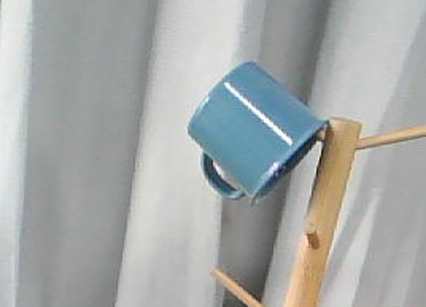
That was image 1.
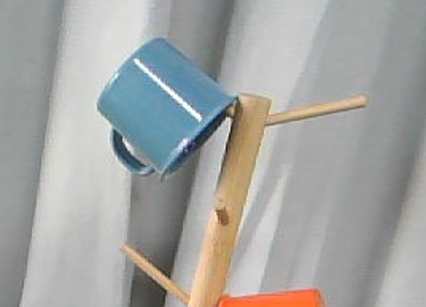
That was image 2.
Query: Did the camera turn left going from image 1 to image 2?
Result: no
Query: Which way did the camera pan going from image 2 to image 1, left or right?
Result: left
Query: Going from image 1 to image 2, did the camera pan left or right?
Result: right
